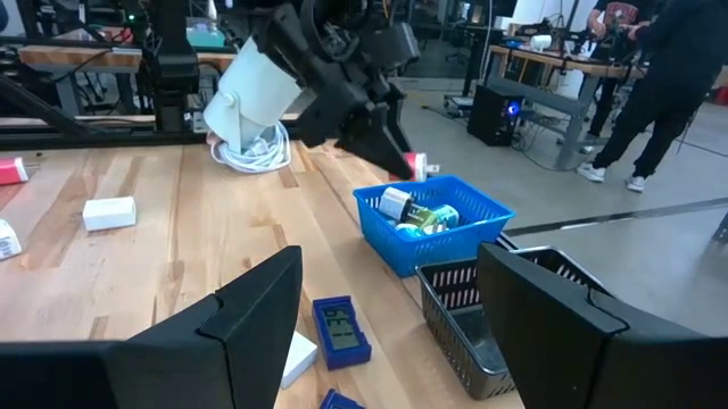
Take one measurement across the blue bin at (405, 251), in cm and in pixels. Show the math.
True size ≈ 16.2 cm
Edges: (365, 236), (505, 206)
Size in the image = √((505 − 365)² + (236 − 206)²) = 143 px
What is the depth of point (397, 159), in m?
0.357
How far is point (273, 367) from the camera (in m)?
0.082
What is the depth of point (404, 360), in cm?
29.8
